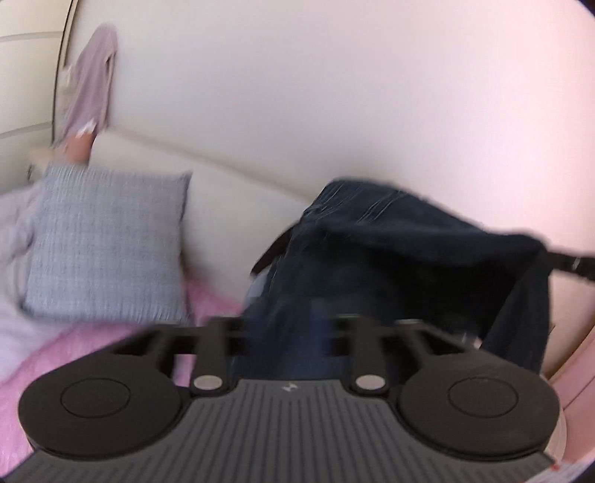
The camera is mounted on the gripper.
Estimate how far from the lens the point at (200, 128) is. Use cm.
Answer: The range from the camera to the point at (200, 128) is 66.8 cm.
depth of the point at (84, 262)
Use cm.
Answer: From the viewpoint of this photo, the point at (84, 262) is 38.3 cm away.
How much distance lies between the point at (518, 199) and the point at (235, 107), point to point? Use cm.
Answer: The estimated distance from the point at (235, 107) to the point at (518, 199) is 71.3 cm.
Of the point at (235, 107) and the point at (376, 346), which lies nearer to the camera?
Answer: Of the point at (376, 346) and the point at (235, 107), the one nearer the lens is the point at (376, 346).
Ranking the point at (216, 104) and the point at (518, 199) by distance from the camera, which comes out farther?
Answer: Of the point at (216, 104) and the point at (518, 199), the one with the larger depth is the point at (216, 104).
Where along the depth axis is the point at (63, 215), counting from the camera? Use cm.
Answer: The camera is separated from the point at (63, 215) by 38.3 cm.
What is the true 3D distance from the point at (376, 346) to the point at (216, 104)? Use cm.
Answer: From the point at (376, 346) to the point at (216, 104) it is 69.8 cm.
Could you work out the distance between the point at (200, 128) and the point at (63, 215)? Use cm.
Answer: As the crow flies, the point at (200, 128) to the point at (63, 215) is 42.1 cm.
